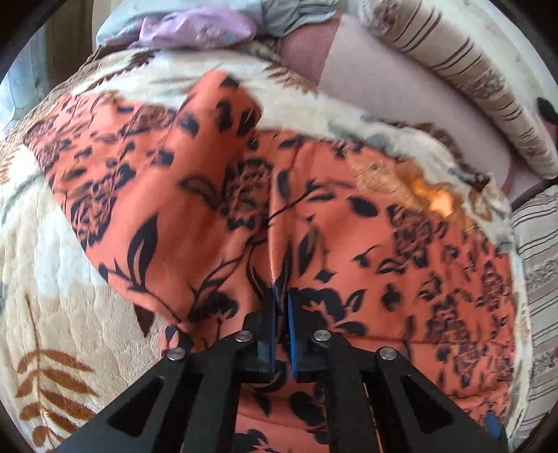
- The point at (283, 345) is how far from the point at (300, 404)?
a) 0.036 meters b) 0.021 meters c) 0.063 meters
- a
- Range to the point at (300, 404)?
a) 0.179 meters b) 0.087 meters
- b
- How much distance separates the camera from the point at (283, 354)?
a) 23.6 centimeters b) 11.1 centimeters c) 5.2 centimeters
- b
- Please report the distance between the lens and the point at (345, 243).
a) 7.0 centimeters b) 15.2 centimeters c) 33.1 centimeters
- b
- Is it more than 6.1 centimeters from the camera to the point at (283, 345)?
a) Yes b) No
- a
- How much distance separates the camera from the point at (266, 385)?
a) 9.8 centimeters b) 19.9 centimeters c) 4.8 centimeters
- a
